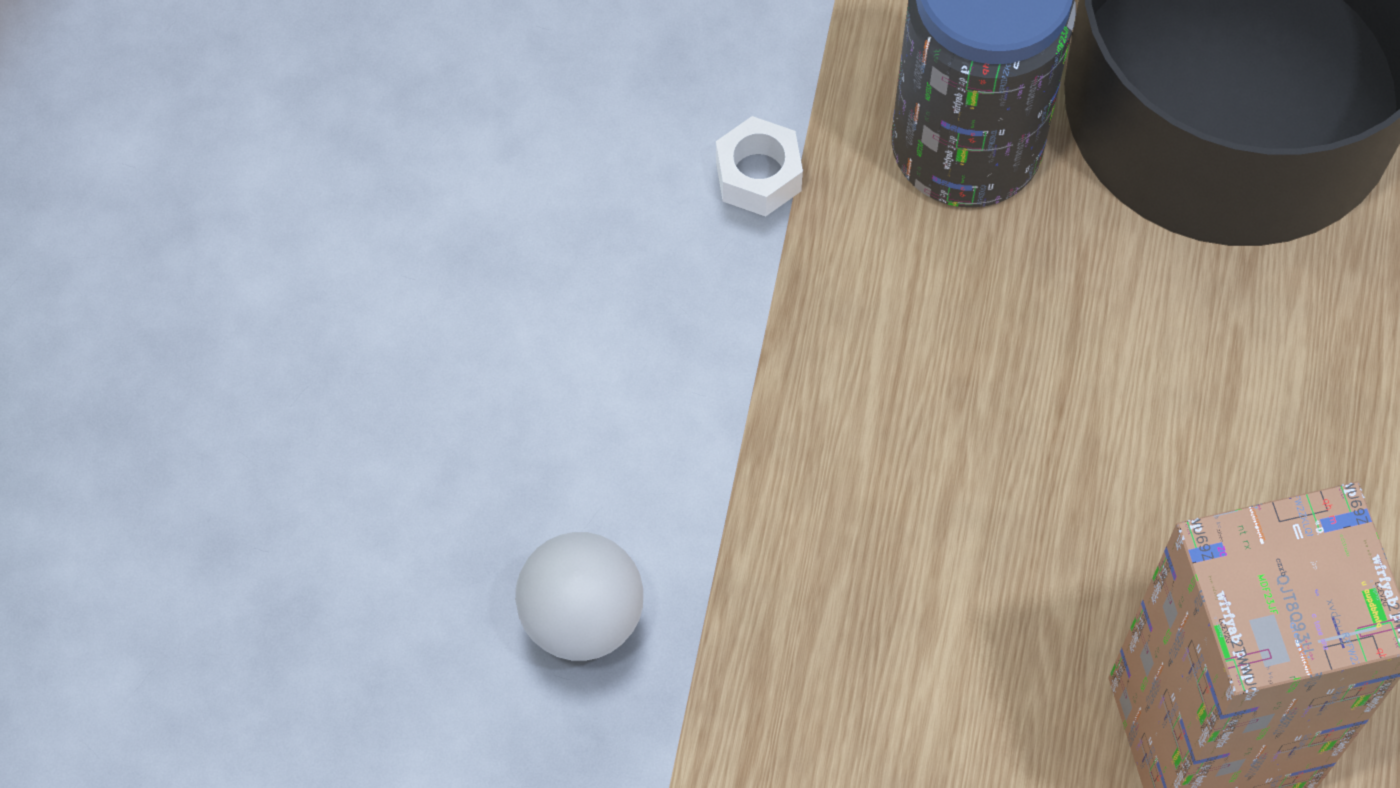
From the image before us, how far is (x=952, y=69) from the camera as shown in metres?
1.190

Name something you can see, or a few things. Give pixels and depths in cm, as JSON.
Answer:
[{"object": "nut", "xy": [763, 143], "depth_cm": 130.6}]

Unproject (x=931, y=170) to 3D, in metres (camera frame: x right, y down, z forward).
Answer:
(0.109, -0.106, 1.277)

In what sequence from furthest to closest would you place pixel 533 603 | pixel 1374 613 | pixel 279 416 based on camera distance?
pixel 279 416 > pixel 533 603 > pixel 1374 613

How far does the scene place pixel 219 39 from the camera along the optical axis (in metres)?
1.344

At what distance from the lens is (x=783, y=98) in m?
1.330

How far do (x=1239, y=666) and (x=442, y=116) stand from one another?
0.515m

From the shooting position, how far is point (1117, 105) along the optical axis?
4.073ft

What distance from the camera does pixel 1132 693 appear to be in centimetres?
116.7

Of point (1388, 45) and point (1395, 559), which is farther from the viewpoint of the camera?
point (1388, 45)

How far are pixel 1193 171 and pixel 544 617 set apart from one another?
0.361 metres

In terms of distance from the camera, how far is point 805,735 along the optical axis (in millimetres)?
1197

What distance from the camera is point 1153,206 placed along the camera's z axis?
1287 mm

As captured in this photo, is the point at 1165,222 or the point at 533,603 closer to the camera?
the point at 533,603

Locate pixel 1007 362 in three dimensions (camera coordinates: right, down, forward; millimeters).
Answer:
(145, -15, 1271)

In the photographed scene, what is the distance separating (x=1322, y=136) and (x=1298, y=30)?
0.060 metres

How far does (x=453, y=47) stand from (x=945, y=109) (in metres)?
0.266

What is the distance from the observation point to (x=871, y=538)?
123.5 centimetres
